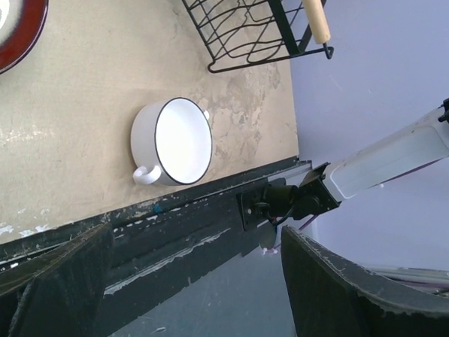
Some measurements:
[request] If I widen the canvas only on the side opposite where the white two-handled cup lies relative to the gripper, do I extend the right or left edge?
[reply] right
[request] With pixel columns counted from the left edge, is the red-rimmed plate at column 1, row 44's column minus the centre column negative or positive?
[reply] negative
